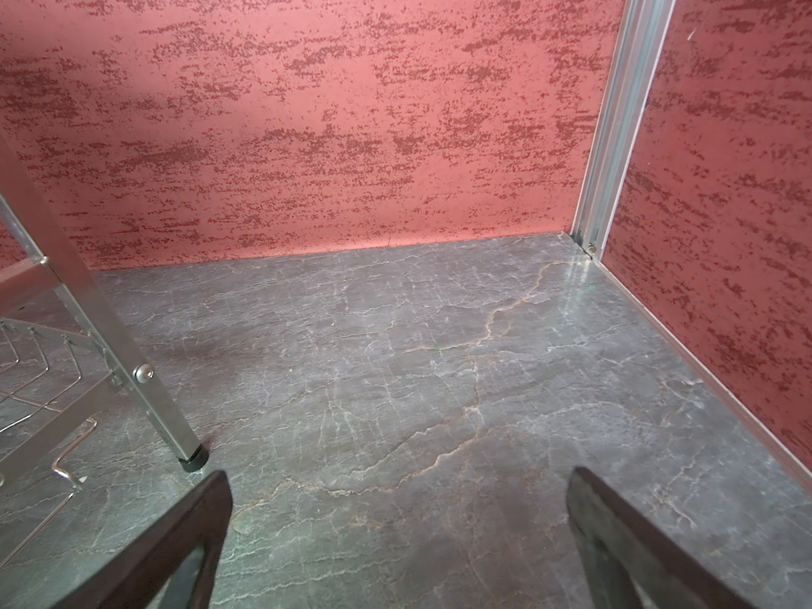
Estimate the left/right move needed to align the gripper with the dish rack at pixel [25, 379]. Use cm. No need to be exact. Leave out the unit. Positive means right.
-33
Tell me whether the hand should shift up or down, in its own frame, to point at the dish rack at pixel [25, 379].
down
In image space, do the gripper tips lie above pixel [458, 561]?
yes
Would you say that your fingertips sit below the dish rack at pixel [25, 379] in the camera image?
yes
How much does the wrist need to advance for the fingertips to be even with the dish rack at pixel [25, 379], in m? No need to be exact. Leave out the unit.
0.19
